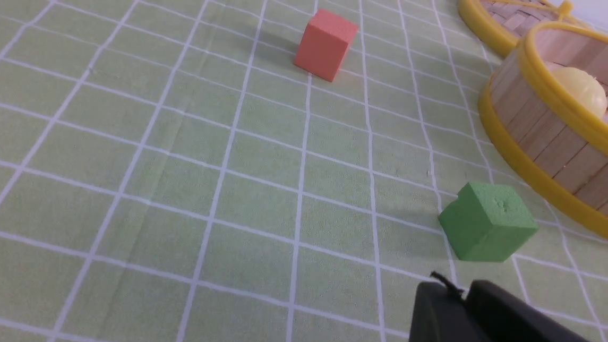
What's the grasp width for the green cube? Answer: About 5.2 centimetres
